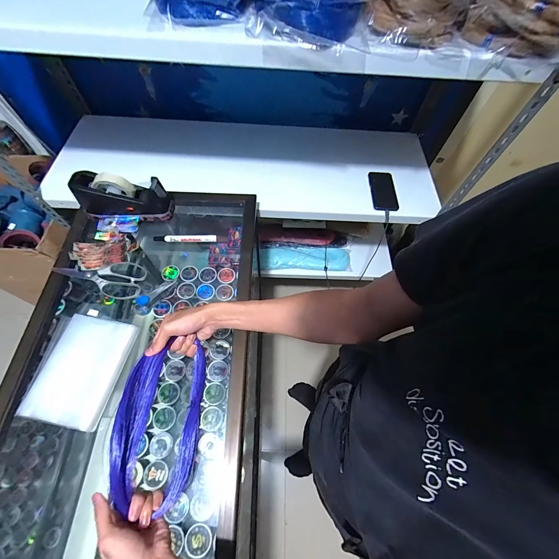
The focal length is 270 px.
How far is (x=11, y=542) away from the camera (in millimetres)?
797

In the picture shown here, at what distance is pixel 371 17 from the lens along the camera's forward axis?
0.450 metres

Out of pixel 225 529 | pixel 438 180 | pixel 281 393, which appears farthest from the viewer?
pixel 281 393

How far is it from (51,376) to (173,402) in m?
0.285

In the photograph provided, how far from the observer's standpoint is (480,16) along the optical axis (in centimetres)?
43.1

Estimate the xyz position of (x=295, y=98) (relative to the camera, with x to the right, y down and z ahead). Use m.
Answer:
(0.053, -0.609, 0.919)

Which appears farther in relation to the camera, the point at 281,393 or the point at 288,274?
the point at 281,393

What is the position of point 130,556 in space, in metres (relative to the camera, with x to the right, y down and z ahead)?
(-0.181, 0.337, 0.333)

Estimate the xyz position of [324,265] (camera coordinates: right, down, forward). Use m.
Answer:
(0.195, -0.061, 1.175)

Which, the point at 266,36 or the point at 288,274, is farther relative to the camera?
the point at 288,274

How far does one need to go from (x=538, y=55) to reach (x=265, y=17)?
450mm

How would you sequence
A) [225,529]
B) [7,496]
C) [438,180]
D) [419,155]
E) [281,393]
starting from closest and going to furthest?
[225,529] → [7,496] → [419,155] → [438,180] → [281,393]

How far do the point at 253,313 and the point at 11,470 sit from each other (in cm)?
106.7

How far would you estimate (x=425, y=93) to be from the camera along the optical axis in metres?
0.888

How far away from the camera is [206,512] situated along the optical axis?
602 millimetres

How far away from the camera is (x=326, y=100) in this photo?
0.923m

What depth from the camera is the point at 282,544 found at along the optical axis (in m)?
1.128

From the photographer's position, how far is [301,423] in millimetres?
1276

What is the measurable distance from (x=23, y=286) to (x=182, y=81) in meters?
0.934

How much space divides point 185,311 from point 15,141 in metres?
1.132

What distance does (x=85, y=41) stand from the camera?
439 millimetres

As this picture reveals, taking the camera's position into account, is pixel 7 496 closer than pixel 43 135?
Yes

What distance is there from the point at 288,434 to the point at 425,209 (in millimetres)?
1111
